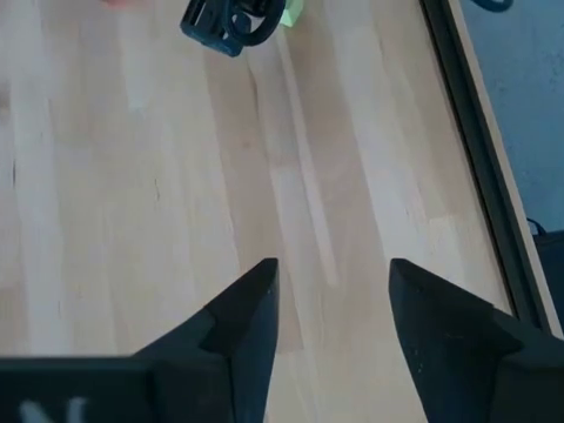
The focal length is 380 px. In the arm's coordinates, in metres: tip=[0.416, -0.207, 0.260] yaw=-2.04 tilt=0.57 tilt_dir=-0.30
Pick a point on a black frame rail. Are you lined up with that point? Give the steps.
Black frame rail: pixel (525, 301)
Going straight down, the gripper lands at: (333, 285)
Gap right in the image ≈ 0.172 m
Gap up in the image ≈ -0.015 m
Image right, in the arm's axes = (cos(yaw), sin(yaw)) = (cos(-2.04), sin(-2.04)) = (-0.452, -0.892)
Image up, in the arm's axes = (-sin(yaw), cos(yaw)) = (0.892, -0.452)
Move = gap right × image right + gap up × image up = 0.172 × (-0.452, -0.892) + (-0.015) × (0.892, -0.452) = (-0.091, -0.147) m
Goal = tip + move = (0.416, -0.207) + (-0.091, -0.147) = (0.325, -0.354) m
Distance to move = √((-0.091)² + (-0.147)²) = 0.173 m
Lined up (within 0.02 m)? 0.173 ≥ 0.02, so no
